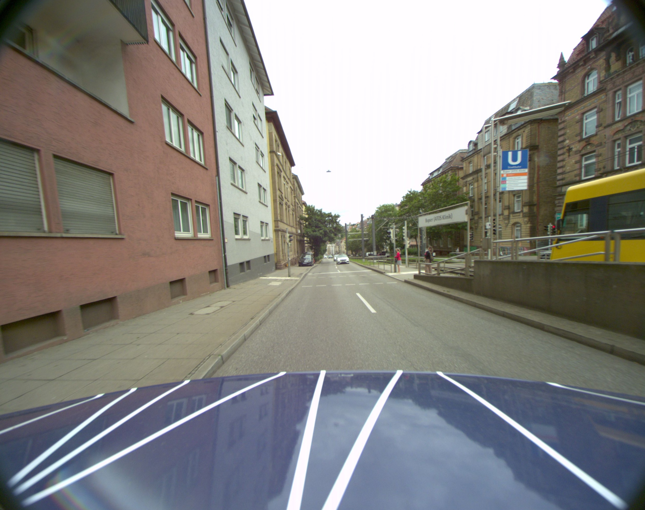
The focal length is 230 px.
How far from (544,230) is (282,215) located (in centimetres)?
3029

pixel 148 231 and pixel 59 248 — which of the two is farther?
pixel 148 231

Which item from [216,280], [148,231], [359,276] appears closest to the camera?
[148,231]

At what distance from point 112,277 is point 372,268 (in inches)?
727

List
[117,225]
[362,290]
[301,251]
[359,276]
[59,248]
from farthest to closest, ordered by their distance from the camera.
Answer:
[301,251] > [359,276] > [362,290] > [117,225] > [59,248]

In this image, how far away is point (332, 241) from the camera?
141ft

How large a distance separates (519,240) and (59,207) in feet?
123

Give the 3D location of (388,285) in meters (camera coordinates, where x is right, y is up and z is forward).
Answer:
(3.31, -1.41, 11.63)

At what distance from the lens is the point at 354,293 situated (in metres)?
9.64

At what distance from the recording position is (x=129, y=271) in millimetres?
5137

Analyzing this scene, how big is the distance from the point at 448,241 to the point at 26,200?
163 feet

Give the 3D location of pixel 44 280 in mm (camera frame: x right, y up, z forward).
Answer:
(-4419, -358, 3581)

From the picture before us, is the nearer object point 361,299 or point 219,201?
point 361,299

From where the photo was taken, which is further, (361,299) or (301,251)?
(301,251)

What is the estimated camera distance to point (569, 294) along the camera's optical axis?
13.6 ft

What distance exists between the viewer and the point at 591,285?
3767 millimetres

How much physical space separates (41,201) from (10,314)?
175 cm

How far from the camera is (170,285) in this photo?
21.3 ft

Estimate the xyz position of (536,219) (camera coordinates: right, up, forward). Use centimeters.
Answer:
(2463, 441, 2620)

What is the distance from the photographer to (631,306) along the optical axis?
3278 mm

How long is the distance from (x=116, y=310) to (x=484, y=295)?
9.07m

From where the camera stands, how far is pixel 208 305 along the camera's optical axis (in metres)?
7.29

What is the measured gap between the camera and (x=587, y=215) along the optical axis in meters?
6.50
